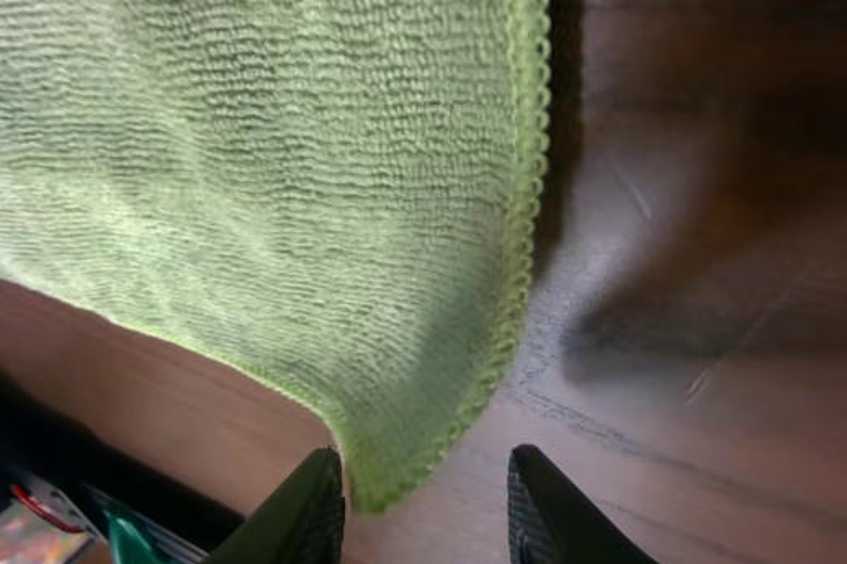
end effector to the cloth @ x=236, y=169 axial: 3 cm
sideways offset of the cloth @ x=236, y=169 from fingertips: left: 4 cm
hand-cam up/down offset from the gripper axis to the cloth @ x=236, y=169: up: 5 cm
